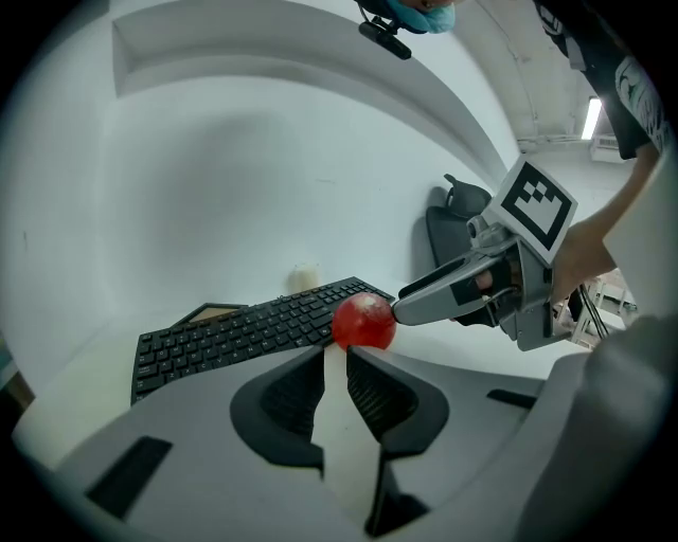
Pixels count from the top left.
### Give me the range from the camera to pixel (225,252). A rough figure will do.
31 cm.

### Along the viewing direction, how far away is pixel (441,351)? A rough figure will do.
20 cm.

### what is distance of pixel (316,221) to the camera
A rough figure will do.
39 cm.

### how far apart pixel (404,231) and pixel (316,221)
A rough figure will do.
33 cm.

### Is it pixel (351,216) or pixel (461,242) that's closer to the camera?
Pixel (351,216).

### Which is more close to camera, pixel (404,231) or pixel (363,192)?
Pixel (363,192).

